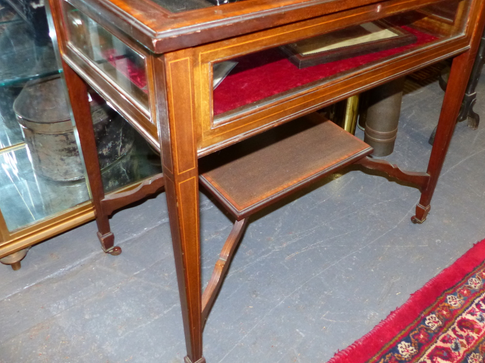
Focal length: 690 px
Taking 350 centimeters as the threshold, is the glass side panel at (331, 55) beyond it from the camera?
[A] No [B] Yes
A

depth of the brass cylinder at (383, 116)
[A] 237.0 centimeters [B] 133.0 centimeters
A

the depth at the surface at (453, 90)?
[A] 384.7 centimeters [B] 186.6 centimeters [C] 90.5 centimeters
B

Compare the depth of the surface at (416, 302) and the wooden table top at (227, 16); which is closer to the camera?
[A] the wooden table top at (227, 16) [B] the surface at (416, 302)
A

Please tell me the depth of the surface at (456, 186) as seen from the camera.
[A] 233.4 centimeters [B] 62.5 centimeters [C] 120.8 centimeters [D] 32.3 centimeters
A

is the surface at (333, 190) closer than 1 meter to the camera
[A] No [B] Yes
A

